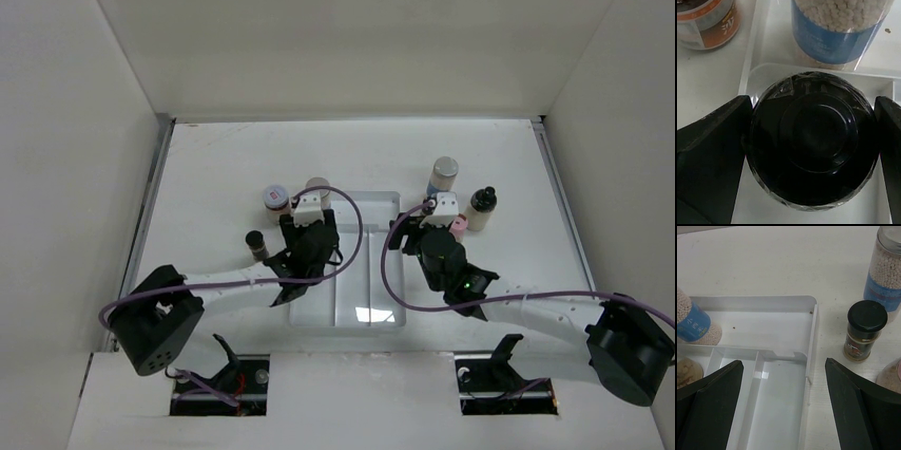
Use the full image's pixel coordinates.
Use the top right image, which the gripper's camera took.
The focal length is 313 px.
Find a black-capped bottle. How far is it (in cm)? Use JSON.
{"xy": [812, 153], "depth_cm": 11.4}
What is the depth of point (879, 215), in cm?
21.9
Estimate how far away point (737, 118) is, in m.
0.127
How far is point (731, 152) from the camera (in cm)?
11.8
